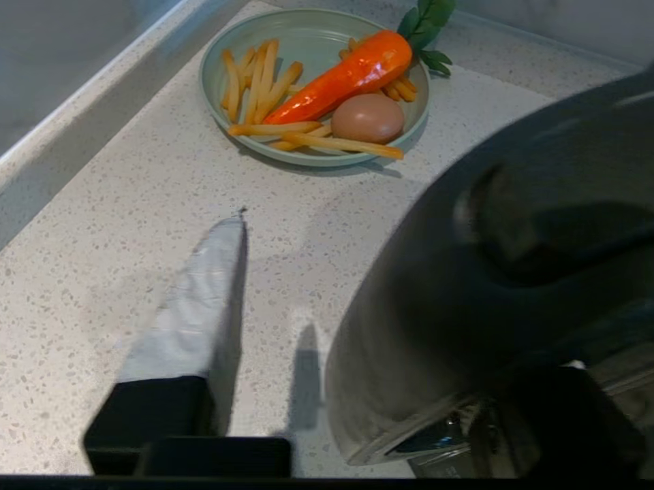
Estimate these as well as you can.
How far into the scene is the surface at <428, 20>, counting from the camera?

395 mm

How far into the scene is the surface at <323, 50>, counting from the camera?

440 mm

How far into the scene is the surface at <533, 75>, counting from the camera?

421 mm

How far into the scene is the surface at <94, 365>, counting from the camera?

261 mm

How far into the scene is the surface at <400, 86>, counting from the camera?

404 mm

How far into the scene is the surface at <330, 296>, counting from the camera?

309 mm

